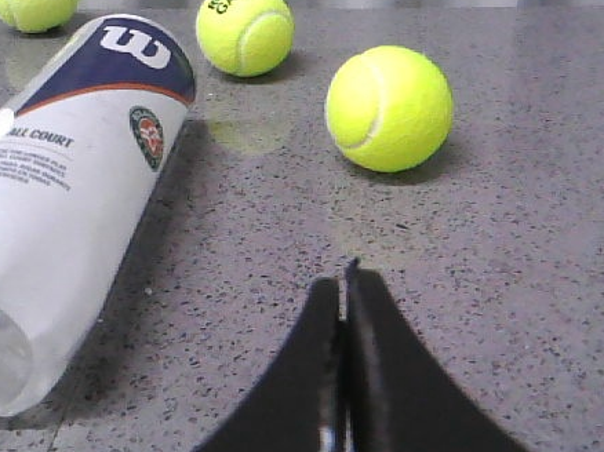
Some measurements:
* **end effector tip to the can @ (x=50, y=199) distance:** 5.9 inches
